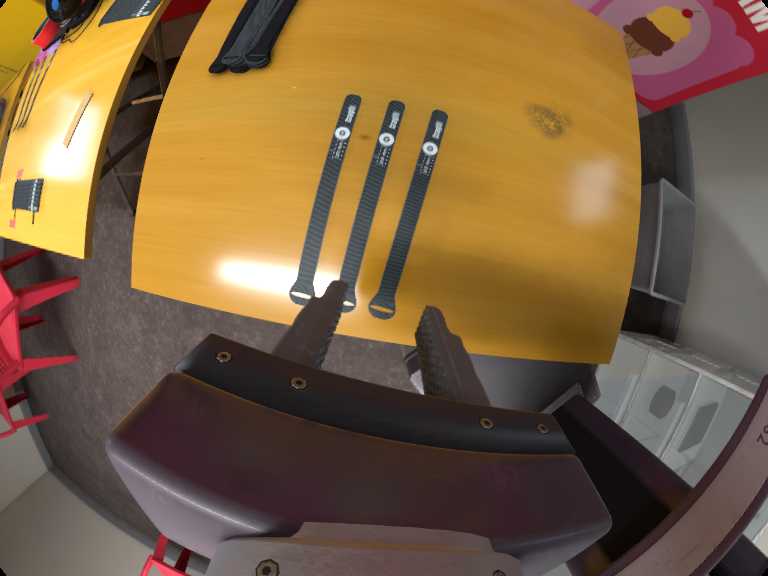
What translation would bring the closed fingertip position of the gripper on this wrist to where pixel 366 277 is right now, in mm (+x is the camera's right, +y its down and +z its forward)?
(-15, -24, 68)

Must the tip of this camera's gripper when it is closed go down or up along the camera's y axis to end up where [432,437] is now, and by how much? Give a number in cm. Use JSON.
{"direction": "down", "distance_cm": 2.0}

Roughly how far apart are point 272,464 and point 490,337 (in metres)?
0.258

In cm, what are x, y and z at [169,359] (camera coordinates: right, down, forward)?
(-76.1, 25.4, 79.6)

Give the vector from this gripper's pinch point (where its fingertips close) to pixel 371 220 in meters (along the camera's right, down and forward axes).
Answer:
(-0.010, -0.073, 0.059)

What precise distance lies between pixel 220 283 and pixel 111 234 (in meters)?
1.006

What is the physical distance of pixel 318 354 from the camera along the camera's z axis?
0.102m

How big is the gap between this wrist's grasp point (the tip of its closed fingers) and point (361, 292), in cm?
7.3

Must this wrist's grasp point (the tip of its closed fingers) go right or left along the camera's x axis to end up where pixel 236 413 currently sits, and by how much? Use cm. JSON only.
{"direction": "left", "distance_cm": 2.9}

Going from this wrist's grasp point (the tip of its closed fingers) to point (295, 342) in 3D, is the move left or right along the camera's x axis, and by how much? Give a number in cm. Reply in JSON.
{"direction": "left", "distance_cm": 3.1}

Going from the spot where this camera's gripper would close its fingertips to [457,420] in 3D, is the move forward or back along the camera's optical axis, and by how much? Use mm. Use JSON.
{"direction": "back", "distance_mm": 118}

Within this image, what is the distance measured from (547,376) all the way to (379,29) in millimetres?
720

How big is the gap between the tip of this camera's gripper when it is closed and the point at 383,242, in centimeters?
8.4

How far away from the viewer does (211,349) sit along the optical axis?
0.064m

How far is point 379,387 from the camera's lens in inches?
2.87

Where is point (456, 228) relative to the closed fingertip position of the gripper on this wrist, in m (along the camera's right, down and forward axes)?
(0.066, -0.068, 0.064)

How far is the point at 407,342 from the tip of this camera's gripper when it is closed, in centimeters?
8.9

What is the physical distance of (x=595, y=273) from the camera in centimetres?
26.0

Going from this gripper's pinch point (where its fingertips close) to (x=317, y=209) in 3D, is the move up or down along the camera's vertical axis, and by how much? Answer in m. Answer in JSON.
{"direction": "up", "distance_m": 0.084}

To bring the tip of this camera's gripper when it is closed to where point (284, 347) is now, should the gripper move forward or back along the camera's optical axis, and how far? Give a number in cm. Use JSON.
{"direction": "back", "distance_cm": 9.1}
